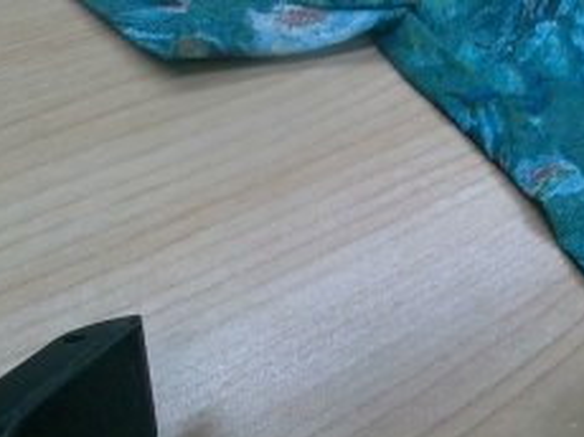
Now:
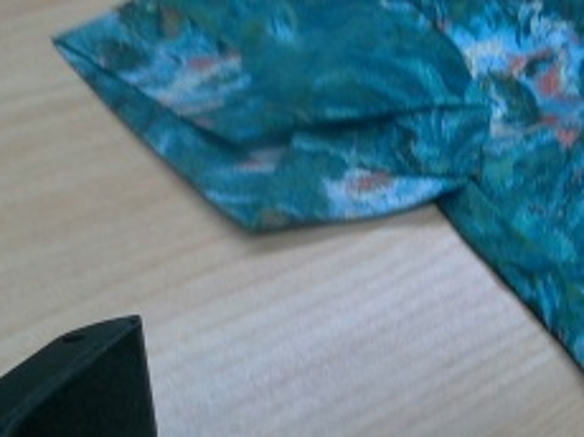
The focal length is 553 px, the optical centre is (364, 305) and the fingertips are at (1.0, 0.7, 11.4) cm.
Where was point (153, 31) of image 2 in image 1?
out of view
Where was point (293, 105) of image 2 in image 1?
out of view
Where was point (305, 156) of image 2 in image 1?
out of view
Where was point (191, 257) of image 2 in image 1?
[106, 96]
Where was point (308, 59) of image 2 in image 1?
out of view
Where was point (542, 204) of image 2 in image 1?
[489, 39]
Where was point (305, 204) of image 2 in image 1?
[228, 34]
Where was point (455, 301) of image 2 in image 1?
[390, 132]
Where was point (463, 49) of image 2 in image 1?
out of view
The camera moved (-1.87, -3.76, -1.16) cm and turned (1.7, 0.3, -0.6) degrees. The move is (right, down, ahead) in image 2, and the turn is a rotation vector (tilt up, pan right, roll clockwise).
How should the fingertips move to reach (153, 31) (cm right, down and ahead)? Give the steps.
In image 1: out of view, so can't triangulate
Estimated depth ≈ 20.3 cm
Right of the camera ≈ -7.8 cm
Down from the camera ≈ -10.2 cm
Offset = (right, down, depth) - fingertips = (-7.8, -10.2, 20.3) - (1.0, 0.7, 11.4) = (-8.8, -10.9, 8.9) cm
If I closed now, would that point be between the fingertips? no
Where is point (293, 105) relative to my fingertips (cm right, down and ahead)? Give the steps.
In image 1: out of view, so can't triangulate
Estimated depth ≈ 17.3 cm
Right of the camera = (x - centre x) × depth / focal length = (293 - 364) × 17.3 / 553 = -2.2 cm
Down from the camera = (y - centre y) × depth / focal length = (105 - 305) × 17.3 / 553 = -6.3 cm
Offset = (right, down, depth) - fingertips = (-2.2, -6.3, 17.3) - (1.0, 0.7, 11.4) = (-3.2, -7.0, 5.9) cm
If I closed now, would that point be between the fingertips? no
